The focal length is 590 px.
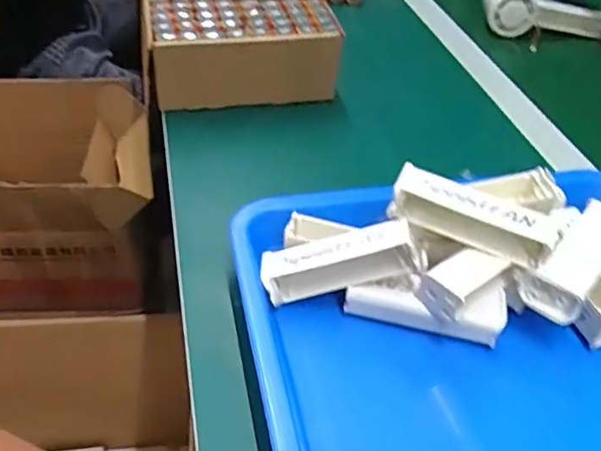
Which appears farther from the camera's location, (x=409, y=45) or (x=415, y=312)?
(x=409, y=45)

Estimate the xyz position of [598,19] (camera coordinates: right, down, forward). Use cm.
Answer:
(39.2, -27.1, 80.6)

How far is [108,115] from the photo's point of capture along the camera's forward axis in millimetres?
893

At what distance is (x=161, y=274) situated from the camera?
2.780ft

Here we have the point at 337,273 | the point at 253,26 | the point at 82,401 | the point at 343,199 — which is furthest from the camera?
the point at 82,401

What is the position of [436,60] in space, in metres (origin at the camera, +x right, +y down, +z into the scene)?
(0.156, -0.192, 0.699)

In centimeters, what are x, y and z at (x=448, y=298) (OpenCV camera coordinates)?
(9.1, 4.5, 37.0)

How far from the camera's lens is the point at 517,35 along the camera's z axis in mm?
808

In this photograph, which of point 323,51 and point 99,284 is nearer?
point 323,51

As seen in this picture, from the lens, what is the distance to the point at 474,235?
1.278ft

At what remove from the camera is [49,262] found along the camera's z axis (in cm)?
80.9

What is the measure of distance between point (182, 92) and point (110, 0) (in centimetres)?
95.7

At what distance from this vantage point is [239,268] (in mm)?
390

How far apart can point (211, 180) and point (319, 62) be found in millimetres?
167

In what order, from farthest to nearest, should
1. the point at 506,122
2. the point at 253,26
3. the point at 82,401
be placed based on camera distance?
the point at 82,401
the point at 506,122
the point at 253,26

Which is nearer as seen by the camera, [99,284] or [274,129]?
[274,129]

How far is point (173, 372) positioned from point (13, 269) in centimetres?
27.5

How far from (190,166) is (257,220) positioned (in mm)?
215

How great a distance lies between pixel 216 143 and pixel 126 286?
343 millimetres

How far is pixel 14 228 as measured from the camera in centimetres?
78.6

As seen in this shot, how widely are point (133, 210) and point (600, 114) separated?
0.565 m

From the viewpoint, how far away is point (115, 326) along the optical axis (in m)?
0.771

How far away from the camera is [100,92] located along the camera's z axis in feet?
2.757
